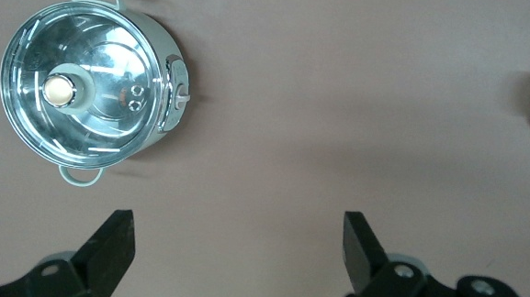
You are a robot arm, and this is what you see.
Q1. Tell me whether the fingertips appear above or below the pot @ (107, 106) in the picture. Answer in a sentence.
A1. In the picture, the fingertips are below the pot @ (107, 106).

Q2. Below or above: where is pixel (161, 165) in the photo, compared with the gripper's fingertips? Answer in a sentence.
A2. In the photo, pixel (161, 165) is above the gripper's fingertips.

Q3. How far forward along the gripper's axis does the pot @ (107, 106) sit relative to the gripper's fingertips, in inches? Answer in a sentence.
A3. Along the tool axis, the pot @ (107, 106) sits beyond the tool tip by 15.0 in.

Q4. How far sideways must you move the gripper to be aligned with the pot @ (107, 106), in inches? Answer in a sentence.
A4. The side-to-side move that centers the gripper on the pot @ (107, 106) is 8.9 in left.

